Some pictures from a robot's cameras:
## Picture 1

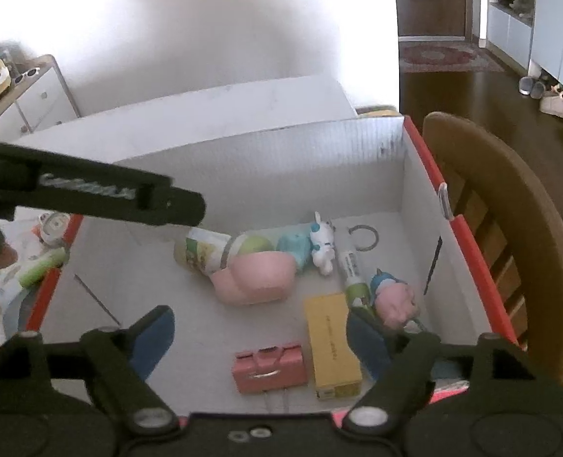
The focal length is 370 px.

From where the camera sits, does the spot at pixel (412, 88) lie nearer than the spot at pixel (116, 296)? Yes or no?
No.

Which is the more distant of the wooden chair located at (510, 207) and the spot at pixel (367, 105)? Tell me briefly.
That's the spot at pixel (367, 105).

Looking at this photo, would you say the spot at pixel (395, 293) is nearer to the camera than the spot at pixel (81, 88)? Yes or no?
Yes.

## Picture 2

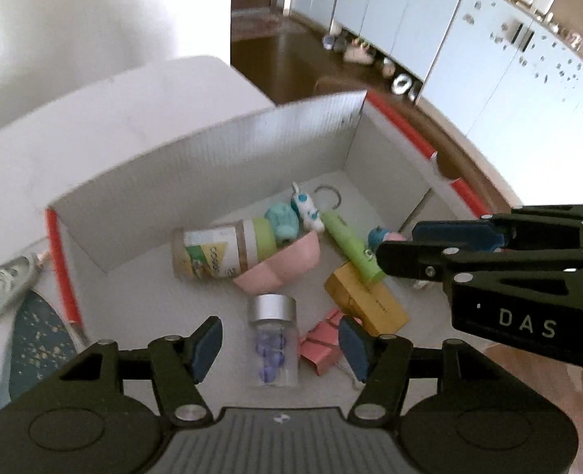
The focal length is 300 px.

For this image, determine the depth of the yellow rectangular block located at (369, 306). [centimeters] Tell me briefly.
21.3 centimetres or so.

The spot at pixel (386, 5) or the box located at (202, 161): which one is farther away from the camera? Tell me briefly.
I'd go with the spot at pixel (386, 5).

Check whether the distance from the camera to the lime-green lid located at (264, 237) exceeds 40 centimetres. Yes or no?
No.

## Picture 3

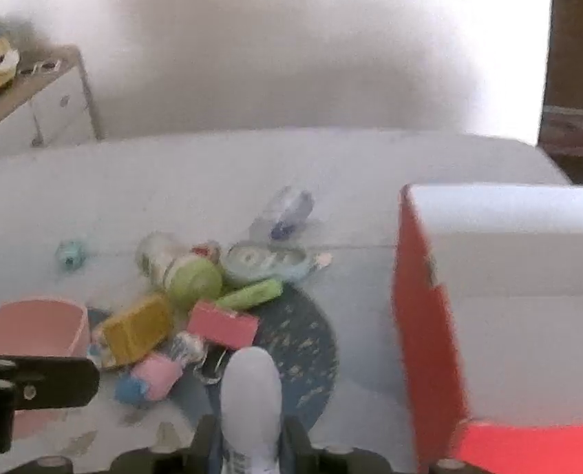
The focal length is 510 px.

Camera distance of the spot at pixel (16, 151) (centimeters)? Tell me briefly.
Close to 96.2 centimetres.

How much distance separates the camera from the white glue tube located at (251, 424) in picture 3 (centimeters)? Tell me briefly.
The depth is 11.6 centimetres.

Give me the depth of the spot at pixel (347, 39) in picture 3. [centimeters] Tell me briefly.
The depth is 122.0 centimetres.

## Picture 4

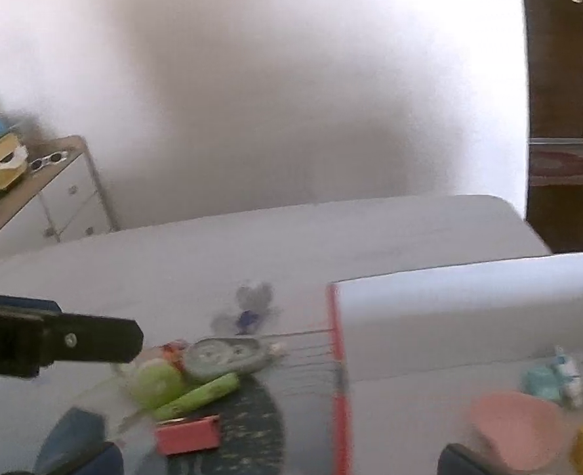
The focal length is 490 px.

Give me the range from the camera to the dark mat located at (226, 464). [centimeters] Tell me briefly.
34.3 centimetres, roughly.

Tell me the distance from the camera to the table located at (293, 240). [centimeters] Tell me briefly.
62.2 centimetres from the camera.

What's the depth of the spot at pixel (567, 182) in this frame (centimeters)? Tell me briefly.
224.8 centimetres, roughly.

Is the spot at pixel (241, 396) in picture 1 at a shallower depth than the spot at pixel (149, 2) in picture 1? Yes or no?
Yes.

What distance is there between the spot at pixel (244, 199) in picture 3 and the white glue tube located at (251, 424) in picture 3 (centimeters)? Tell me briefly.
Estimated: 47.0 centimetres.

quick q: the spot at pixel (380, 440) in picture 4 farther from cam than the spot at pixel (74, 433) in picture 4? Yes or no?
No.

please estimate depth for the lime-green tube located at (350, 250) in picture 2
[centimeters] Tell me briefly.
23.2 centimetres, roughly.

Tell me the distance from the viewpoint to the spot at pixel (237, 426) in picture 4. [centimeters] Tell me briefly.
37.4 centimetres.

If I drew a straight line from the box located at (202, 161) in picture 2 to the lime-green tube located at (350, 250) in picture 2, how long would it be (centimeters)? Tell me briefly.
That's roughly 12.7 centimetres.

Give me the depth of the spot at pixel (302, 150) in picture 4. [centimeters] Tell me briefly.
Somewhere near 130.3 centimetres.

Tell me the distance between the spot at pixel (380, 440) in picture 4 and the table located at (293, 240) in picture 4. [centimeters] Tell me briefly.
I get 33.1 centimetres.

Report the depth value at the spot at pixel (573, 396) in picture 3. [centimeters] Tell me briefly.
It's 31.8 centimetres away.

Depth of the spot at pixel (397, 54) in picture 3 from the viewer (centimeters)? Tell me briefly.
I'd estimate 123.3 centimetres.

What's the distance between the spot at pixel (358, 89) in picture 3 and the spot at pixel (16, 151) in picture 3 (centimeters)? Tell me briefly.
Around 83.4 centimetres.

